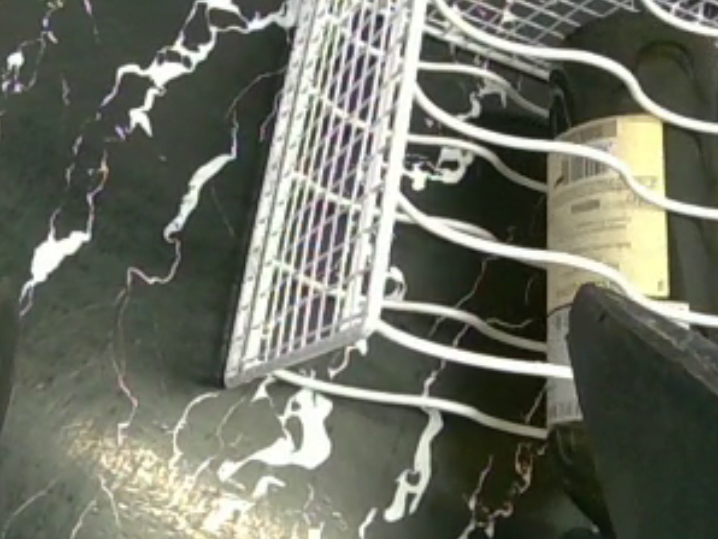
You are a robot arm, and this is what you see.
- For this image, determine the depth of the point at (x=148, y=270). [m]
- 0.387 m
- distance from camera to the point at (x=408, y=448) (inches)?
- 16.4 in
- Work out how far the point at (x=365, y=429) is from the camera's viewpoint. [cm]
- 41.0 cm
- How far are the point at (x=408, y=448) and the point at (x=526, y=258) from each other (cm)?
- 9.6 cm
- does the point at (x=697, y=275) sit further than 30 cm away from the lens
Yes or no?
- Yes
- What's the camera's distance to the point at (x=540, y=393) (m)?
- 0.449 m
